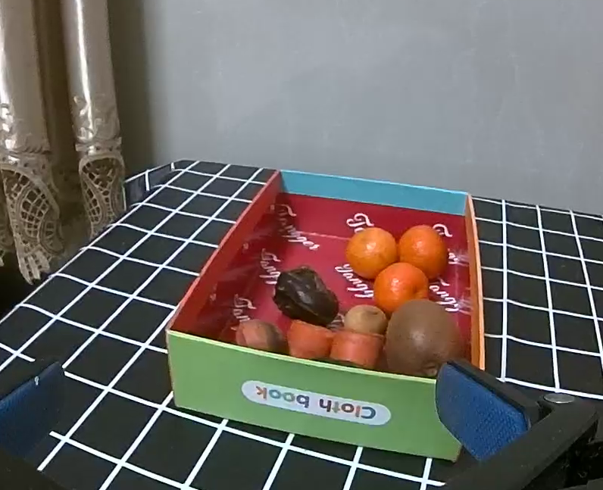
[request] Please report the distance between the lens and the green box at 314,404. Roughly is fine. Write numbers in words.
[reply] two hundred eighty-eight millimetres
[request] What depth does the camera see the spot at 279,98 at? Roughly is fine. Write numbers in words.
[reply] six hundred fifty-six millimetres
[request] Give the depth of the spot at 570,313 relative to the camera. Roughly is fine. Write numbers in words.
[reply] four hundred fourteen millimetres
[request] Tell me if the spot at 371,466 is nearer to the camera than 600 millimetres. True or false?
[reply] true
